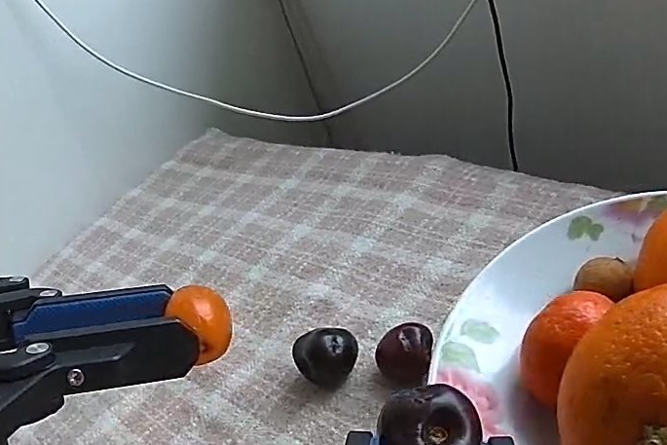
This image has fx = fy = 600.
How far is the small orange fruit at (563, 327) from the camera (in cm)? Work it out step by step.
Real span ≈ 3.8 cm
Opposite edges: (528, 389), (585, 290)
Span in the image = √((585 − 528)² + (389 − 290)²) = 114 px
Distance = focal length × real span ÷ span in the image = 600 × 3.8 ÷ 114 = 20.0 cm
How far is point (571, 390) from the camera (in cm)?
15.3
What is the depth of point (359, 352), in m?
0.263
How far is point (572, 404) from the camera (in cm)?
15.2
